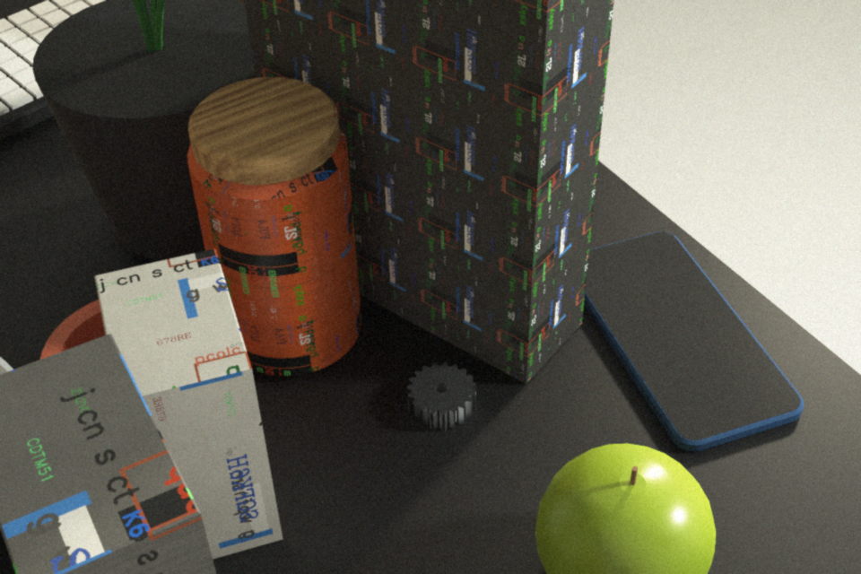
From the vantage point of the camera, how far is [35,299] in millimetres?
711

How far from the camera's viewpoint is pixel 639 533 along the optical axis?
0.501 m

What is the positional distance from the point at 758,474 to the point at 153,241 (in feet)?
1.232

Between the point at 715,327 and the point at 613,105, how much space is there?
1.565 metres

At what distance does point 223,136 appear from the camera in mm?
571

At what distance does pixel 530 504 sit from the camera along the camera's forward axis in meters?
0.596

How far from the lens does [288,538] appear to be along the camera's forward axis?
584mm

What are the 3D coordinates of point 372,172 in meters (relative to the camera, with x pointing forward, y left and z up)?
(0.631, 0.031, 0.061)

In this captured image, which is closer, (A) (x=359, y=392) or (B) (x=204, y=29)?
(A) (x=359, y=392)

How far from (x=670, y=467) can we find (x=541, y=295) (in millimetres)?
129

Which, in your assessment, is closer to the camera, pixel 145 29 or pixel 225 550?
pixel 225 550

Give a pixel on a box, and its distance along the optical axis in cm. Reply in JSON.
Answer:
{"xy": [197, 390], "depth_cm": 49.5}

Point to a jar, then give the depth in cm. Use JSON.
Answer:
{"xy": [279, 219], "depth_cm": 57.7}

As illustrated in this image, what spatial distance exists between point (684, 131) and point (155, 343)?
5.713ft

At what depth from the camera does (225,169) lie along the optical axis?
0.562 meters

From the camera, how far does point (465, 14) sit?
523 millimetres

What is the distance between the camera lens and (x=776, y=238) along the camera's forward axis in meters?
1.911

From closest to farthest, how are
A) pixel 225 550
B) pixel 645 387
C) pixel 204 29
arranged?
pixel 225 550
pixel 645 387
pixel 204 29

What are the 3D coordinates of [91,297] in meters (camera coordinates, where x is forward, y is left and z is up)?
(0.711, 0.204, -0.006)
